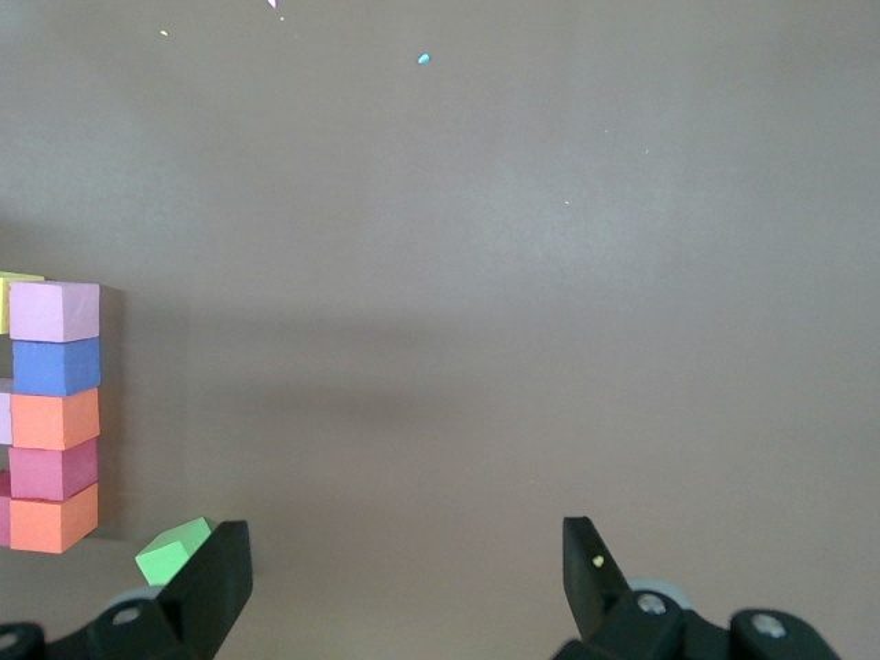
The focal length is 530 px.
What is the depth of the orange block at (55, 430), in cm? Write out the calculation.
Physical size: about 5.7 cm
Edge pixels: (54, 398), (57, 448)
Apparent size = sqrt((57 - 54)^2 + (448 - 398)^2) = 50 px
Distance = focal length * physical size / apparent size = 530 * 5.7 / 50 = 60.4 cm
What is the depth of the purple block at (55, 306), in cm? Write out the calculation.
Physical size: about 6.4 cm
Edge pixels: (55, 282), (55, 341)
Apparent size = 341 - 282 = 59 px
Distance = focal length * physical size / apparent size = 530 * 6.4 / 59 = 57.5 cm
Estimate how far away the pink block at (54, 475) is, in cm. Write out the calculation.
Physical size: about 5.9 cm
Edge pixels: (52, 450), (57, 500)
Apparent size = sqrt((57 - 52)^2 + (500 - 450)^2) = 50 px
Distance = focal length * physical size / apparent size = 530 * 5.9 / 50 = 62.5 cm
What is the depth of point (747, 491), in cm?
62.4
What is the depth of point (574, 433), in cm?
62.4
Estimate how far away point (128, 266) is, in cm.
62.0
